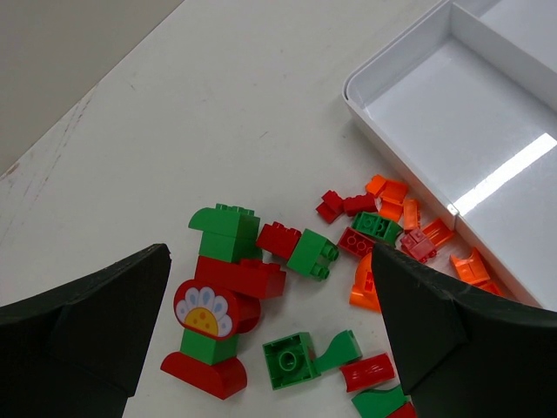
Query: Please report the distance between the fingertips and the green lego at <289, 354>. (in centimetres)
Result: 12.9 centimetres.
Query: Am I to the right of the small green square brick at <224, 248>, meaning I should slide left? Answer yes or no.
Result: Yes.
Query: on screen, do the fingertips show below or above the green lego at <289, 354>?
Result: Above.
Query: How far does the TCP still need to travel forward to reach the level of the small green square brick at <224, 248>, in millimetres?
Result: 59 millimetres.
